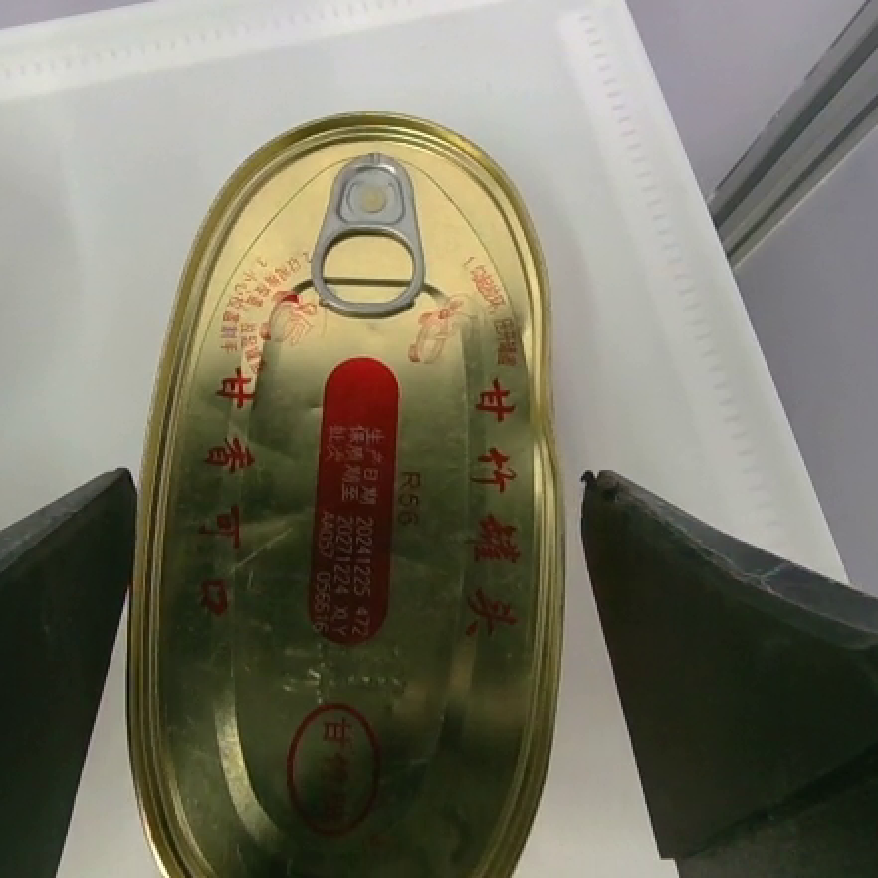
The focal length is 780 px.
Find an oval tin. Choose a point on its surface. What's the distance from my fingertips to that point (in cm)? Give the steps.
Where the fingertips would meet: pixel (356, 496), depth ≈ 14.9 cm
Oval tin: pixel (347, 644), depth ≈ 12.9 cm
Ahead = object depth - fingertip depth = 12.9 - 14.9 = -2.0 cm
Right of the fingertips ≈ -0.1 cm
Down from the fingertips ≈ 2.2 cm
Total distance = √(ahead² + right² + down²) = √((-2.0)² + (-0.1)² + 2.2²) = 3.0 cm
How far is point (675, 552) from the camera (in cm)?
10.7
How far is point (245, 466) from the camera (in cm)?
13.7
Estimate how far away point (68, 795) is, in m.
0.117
